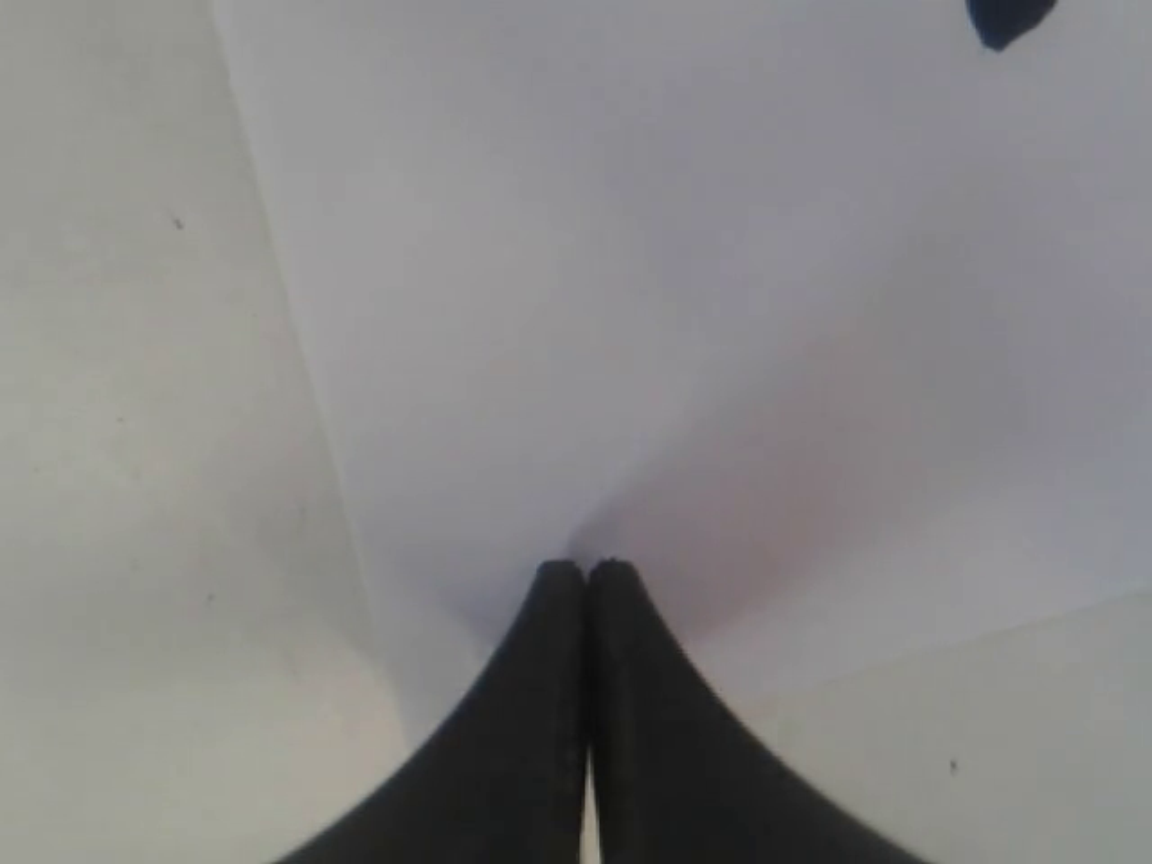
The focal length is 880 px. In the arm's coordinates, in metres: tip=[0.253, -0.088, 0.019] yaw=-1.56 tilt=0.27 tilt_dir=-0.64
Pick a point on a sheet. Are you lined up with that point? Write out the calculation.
Sheet: pixel (720, 270)
Where the gripper would land: (575, 609)
Offset right in the picture ~ 0.021 m
Offset up in the picture ~ 0.048 m
Picture right, in the arm's axes = (cos(yaw), sin(yaw)) = (cos(-1.56), sin(-1.56)) = (0.011, -1.000)
Picture up, in the arm's axes = (-sin(yaw), cos(yaw)) = (1.000, 0.011)
Move = offset right * picture right + offset up * picture up = 0.021 * (0.011, -1.000) + 0.048 * (1.000, 0.011) = (0.048, -0.020) m
Goal = tip + move = (0.253, -0.088) + (0.048, -0.020) = (0.301, -0.108) m
Distance to move = sqrt(0.048**2 + (-0.020)**2) = 0.052 m
Lined up (within 0.02 m)? 0.052 >= 0.02, so no
